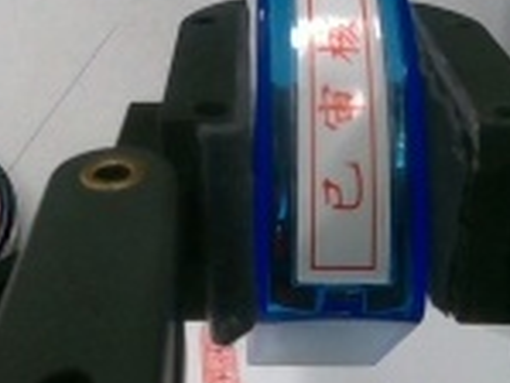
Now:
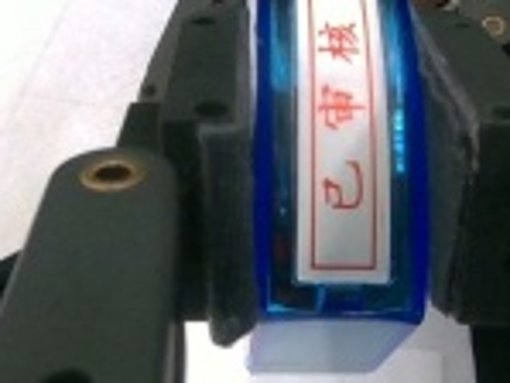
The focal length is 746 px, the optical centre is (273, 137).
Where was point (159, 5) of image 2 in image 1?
out of view
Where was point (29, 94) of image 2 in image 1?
out of view
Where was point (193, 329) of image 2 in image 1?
hidden
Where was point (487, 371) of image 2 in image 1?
out of view
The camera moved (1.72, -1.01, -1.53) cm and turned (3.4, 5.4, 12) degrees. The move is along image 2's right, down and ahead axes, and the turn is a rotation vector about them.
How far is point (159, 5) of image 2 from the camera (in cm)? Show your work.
Same point in image 1: out of view, so can't triangulate
Depth ≈ 39.7 cm
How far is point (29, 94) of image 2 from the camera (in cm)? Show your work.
Same point in image 1: out of view, so can't triangulate
Depth ≈ 33.8 cm
